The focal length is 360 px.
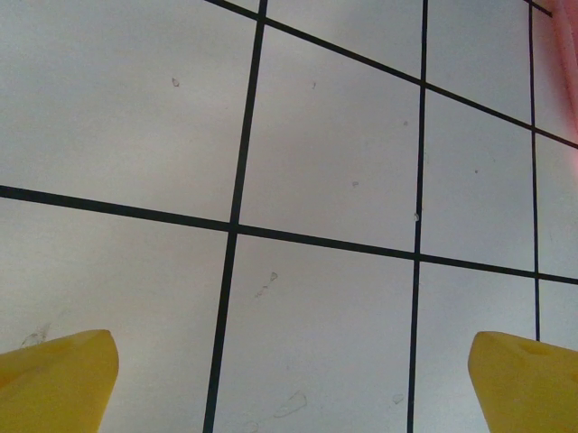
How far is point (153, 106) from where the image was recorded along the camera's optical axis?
142mm

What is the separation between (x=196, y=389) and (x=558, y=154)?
27.8cm

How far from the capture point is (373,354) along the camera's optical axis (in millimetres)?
169

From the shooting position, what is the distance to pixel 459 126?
0.21m

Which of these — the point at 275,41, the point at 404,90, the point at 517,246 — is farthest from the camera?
the point at 517,246

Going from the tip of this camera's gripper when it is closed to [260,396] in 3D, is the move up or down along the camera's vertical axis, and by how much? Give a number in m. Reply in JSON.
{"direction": "down", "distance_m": 0.038}

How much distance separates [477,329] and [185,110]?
190mm

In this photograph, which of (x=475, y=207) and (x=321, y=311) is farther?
(x=475, y=207)

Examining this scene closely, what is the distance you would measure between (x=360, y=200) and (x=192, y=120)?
0.09m

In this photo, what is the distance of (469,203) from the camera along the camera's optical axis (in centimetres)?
20.8

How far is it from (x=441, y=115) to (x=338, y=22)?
0.08 m

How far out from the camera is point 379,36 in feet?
0.64

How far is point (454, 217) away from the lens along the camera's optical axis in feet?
0.66

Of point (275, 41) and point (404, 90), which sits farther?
point (404, 90)

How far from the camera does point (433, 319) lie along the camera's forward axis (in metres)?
0.19

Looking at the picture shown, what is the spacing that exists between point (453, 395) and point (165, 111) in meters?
0.20

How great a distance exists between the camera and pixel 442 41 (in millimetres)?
216

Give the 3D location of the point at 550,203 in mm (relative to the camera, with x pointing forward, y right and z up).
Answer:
(240, 179, 10)

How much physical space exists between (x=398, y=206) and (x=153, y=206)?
0.12 m

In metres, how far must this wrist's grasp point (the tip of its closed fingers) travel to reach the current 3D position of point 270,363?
0.06

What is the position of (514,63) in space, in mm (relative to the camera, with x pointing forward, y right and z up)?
(243, 156, 107)

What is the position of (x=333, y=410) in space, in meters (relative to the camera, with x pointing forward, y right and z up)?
(0.157, 0.020, -0.085)

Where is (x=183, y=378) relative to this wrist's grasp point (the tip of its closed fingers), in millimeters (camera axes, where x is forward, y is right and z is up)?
(40, -40, -26)

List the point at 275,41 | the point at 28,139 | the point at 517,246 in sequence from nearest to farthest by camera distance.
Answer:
the point at 28,139 < the point at 275,41 < the point at 517,246

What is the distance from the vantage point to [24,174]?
121 millimetres

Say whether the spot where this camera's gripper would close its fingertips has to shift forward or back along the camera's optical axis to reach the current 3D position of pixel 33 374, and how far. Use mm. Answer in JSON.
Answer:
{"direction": "back", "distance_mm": 26}

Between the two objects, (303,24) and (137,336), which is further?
(303,24)
